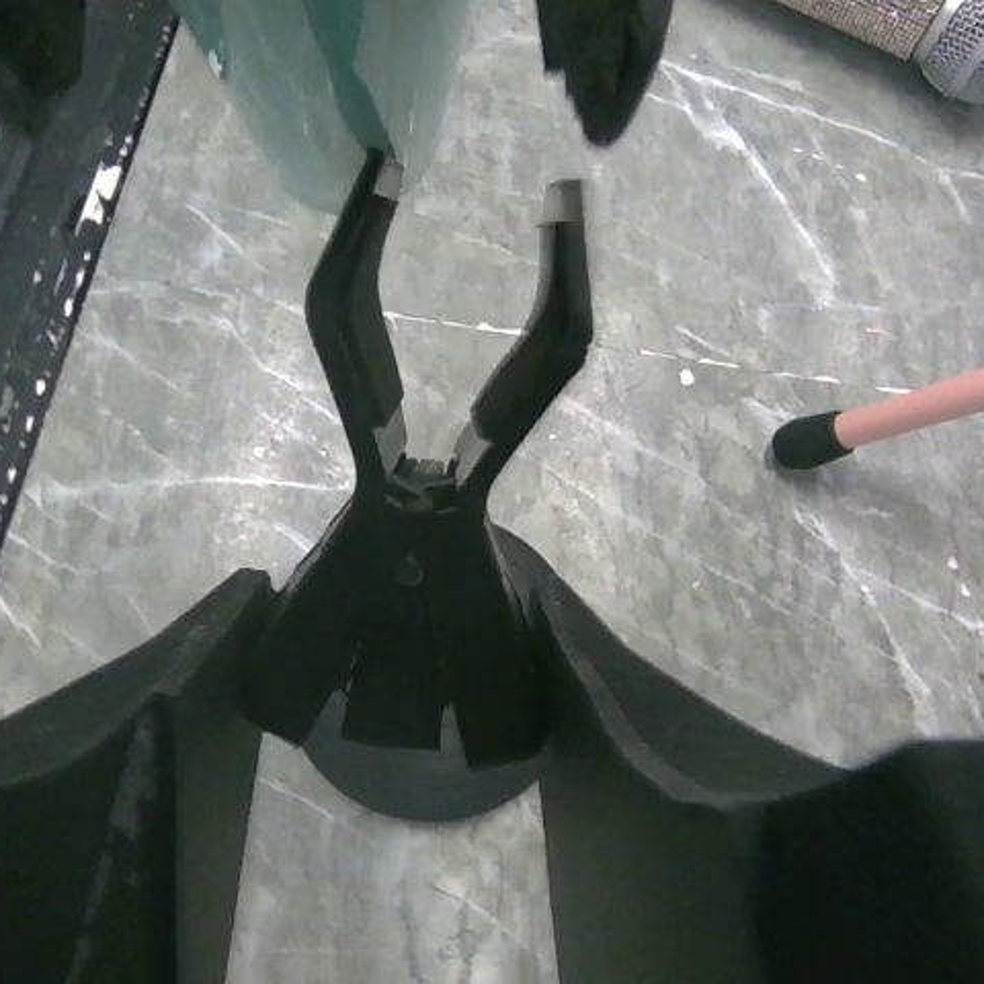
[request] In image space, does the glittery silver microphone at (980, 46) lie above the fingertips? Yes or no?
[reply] yes
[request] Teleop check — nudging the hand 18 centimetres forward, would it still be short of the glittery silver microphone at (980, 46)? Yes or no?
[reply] yes
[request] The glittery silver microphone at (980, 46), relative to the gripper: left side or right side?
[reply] right
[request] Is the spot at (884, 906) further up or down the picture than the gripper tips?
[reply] down
